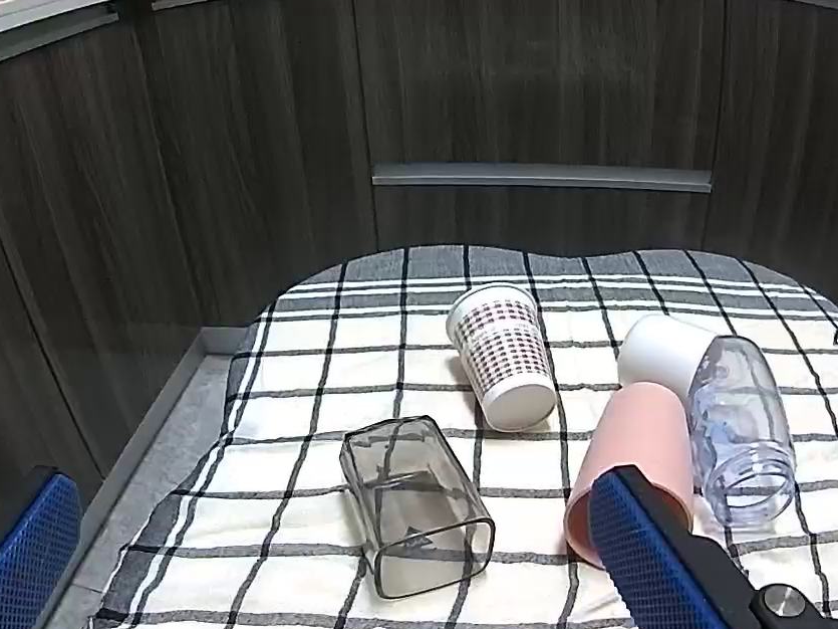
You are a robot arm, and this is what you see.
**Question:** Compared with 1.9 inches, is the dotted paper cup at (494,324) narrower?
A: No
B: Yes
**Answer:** A

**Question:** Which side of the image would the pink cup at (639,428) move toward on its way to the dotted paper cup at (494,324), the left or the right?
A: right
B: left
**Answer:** B

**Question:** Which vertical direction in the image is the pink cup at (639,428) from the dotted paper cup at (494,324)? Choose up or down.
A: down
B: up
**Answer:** A

